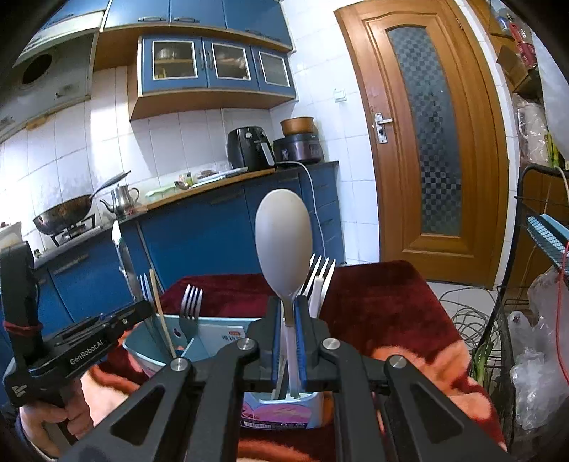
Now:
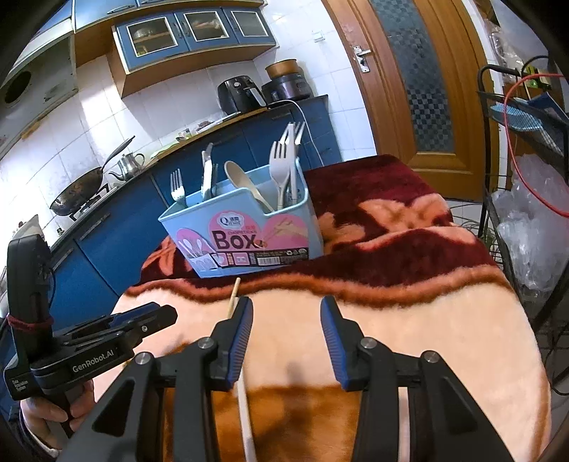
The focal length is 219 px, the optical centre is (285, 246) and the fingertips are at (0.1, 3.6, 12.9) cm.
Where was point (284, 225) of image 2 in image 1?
[284, 410]
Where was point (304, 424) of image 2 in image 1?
out of view
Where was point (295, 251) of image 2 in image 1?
[291, 424]
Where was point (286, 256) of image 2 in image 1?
[280, 425]
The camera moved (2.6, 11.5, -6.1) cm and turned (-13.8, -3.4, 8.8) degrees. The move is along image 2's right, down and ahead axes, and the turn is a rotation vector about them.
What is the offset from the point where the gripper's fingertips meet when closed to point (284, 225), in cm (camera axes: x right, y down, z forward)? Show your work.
Match in image 1: (284, 410)
Lens distortion: too large to triangulate
Depth by eye ~ 22.6 cm
Right of the camera = (x - centre x) * depth / focal length = (284 - 285) * 22.6 / 219 = -0.1 cm
Down from the camera = (y - centre y) * depth / focal length = (225 - 246) * 22.6 / 219 = -2.2 cm
Offset = (right, down, depth) - fingertips = (-0.1, -2.2, 22.6) - (0.1, 3.6, 12.9) = (-0.2, -5.8, 9.7) cm
Is that point where the fingertips would close? no
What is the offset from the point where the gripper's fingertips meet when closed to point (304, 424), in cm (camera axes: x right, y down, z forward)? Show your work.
Match in image 1: out of view, so can't triangulate
Depth by eye ~ 11.0 cm
Right of the camera ~ 1.3 cm
Down from the camera ~ 11.9 cm
Offset = (right, down, depth) - fingertips = (1.3, 11.9, 11.0) - (0.1, 3.6, 12.9) = (1.2, 8.3, -1.9) cm
Is that point where the fingertips would close? no
